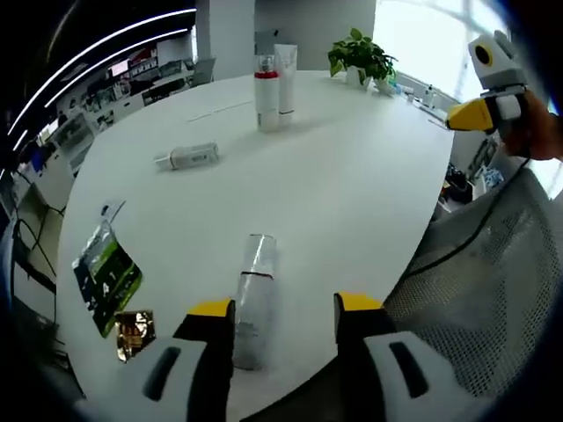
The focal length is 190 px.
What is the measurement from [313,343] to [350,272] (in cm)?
8.1

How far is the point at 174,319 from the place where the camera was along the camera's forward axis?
0.447ft

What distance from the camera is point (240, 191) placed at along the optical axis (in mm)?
247

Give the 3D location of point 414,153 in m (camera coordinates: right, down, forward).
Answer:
(0.313, -0.139, 0.350)

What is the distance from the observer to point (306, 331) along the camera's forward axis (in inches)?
5.49

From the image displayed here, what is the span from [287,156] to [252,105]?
308 millimetres

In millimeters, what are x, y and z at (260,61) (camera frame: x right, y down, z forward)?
(-42, -266, 250)

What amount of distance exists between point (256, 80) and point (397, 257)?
35.6 centimetres

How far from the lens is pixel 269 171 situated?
0.27m

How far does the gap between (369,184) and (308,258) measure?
0.16m

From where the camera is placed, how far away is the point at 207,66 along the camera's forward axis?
1412mm

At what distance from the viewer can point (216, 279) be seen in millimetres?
169

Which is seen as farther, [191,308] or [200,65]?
[200,65]

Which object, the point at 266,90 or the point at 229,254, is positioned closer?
the point at 229,254

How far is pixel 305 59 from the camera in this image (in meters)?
2.23

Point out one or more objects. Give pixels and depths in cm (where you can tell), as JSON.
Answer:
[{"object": "small white bottle", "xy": [187, 157], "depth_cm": 27.0}, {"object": "clear bottle", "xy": [252, 299]}, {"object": "white table", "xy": [352, 193], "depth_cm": 25.0}, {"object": "white tube", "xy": [286, 79], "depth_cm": 29.6}, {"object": "red-banded pump bottle", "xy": [266, 92], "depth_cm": 28.9}]

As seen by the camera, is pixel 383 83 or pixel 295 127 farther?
pixel 383 83

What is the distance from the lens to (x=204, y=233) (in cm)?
20.2
